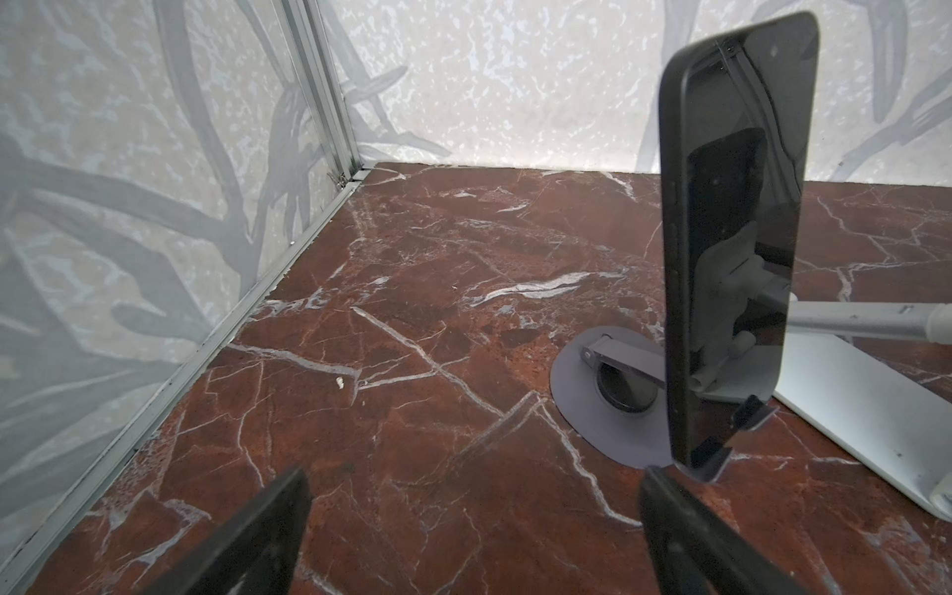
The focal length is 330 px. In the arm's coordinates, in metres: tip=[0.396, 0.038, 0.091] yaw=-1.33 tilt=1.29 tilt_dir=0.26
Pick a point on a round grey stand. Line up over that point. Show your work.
Round grey stand: pixel (629, 437)
Going straight down, the gripper lands at: (483, 560)
Offset right in the picture ≈ 0.081 m
Offset up in the picture ≈ 0.048 m
Picture right, in the arm's axes = (cos(yaw), sin(yaw)) = (cos(-1.33), sin(-1.33)) = (0.238, -0.971)
Picture up, in the arm's axes = (-sin(yaw), cos(yaw)) = (0.971, 0.238)
Move = offset right · picture right + offset up · picture up = 0.081 · (0.238, -0.971) + 0.048 · (0.971, 0.238) = (0.066, -0.067) m
Goal = tip + move = (0.396, 0.038) + (0.066, -0.067) = (0.462, -0.029) m
Length of the move = √(0.066² + (-0.067)²) = 0.094 m
Lined up to begin with (within 0.02 m)? 0.094 ≥ 0.02, so no
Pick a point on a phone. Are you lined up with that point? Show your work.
Phone: pixel (735, 97)
Going straight down, the gripper lands at: (483, 560)
Offset right in the picture ≈ 0.081 m
Offset up in the picture ≈ 0.071 m
Picture right, in the arm's axes = (cos(yaw), sin(yaw)) = (cos(-1.33), sin(-1.33)) = (0.238, -0.971)
Picture up, in the arm's axes = (-sin(yaw), cos(yaw)) = (0.971, 0.238)
Move = offset right · picture right + offset up · picture up = 0.081 · (0.238, -0.971) + 0.071 · (0.971, 0.238) = (0.088, -0.062) m
Goal = tip + move = (0.396, 0.038) + (0.088, -0.062) = (0.484, -0.024) m
Length of the move = √(0.088² + (-0.062)²) = 0.108 m
Lined up (within 0.02 m)? 0.108 ≥ 0.02, so no
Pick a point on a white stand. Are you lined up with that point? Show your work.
White stand: pixel (824, 373)
Going straight down, the gripper lands at: (483, 560)
Offset right in the picture ≈ 0.191 m
Offset up in the picture ≈ 0.069 m
Picture right, in the arm's axes = (cos(yaw), sin(yaw)) = (cos(-1.33), sin(-1.33)) = (0.238, -0.971)
Picture up, in the arm's axes = (-sin(yaw), cos(yaw)) = (0.971, 0.238)
Move = offset right · picture right + offset up · picture up = 0.191 · (0.238, -0.971) + 0.069 · (0.971, 0.238) = (0.112, -0.169) m
Goal = tip + move = (0.396, 0.038) + (0.112, -0.169) = (0.508, -0.131) m
Length of the move = √(0.112² + (-0.169)²) = 0.203 m
Lined up (within 0.02 m)? 0.203 ≥ 0.02, so no
